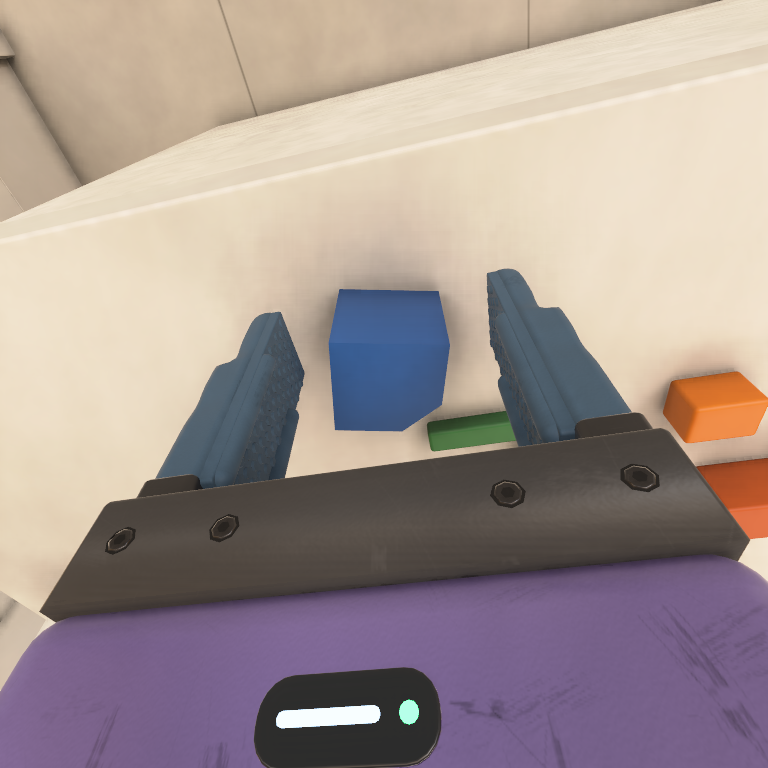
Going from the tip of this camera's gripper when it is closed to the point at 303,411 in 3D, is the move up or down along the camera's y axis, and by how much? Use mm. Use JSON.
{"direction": "down", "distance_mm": 34}

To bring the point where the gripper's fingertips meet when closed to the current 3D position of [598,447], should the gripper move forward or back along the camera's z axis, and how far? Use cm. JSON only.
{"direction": "back", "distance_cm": 8.9}

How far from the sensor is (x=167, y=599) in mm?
58

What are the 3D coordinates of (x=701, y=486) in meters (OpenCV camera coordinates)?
(0.041, 0.013, 0.055)

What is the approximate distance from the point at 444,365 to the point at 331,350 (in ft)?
0.127

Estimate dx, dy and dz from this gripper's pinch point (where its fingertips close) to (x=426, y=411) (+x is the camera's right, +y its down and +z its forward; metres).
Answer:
(0.014, 0.031, 0.006)

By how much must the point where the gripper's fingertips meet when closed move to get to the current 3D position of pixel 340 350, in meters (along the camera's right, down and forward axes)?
(-0.016, 0.009, -0.011)

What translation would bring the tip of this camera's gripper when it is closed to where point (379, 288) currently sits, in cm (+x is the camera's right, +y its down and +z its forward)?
(-0.3, -1.8, 1.9)

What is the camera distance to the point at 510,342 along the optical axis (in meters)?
0.107

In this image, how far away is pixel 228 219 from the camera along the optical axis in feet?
0.507

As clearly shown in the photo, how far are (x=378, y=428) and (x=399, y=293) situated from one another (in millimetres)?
54

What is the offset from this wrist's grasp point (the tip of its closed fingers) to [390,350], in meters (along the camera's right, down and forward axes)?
(0.001, 0.009, -0.011)

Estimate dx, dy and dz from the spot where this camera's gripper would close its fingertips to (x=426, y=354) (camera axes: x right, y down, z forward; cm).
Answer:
(1.3, 1.1, -1.0)

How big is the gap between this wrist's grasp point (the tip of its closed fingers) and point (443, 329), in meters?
0.020

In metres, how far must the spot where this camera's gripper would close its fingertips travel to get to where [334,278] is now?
0.034

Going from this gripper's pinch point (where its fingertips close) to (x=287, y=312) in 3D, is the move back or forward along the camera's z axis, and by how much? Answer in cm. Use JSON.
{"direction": "forward", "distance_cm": 2.6}

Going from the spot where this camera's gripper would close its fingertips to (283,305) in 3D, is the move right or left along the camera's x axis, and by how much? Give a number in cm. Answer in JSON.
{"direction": "left", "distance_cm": 4.3}

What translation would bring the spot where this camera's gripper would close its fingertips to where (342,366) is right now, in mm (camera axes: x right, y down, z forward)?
(-16, 15, -7)

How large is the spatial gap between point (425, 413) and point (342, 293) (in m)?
0.057

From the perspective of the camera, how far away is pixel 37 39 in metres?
0.732
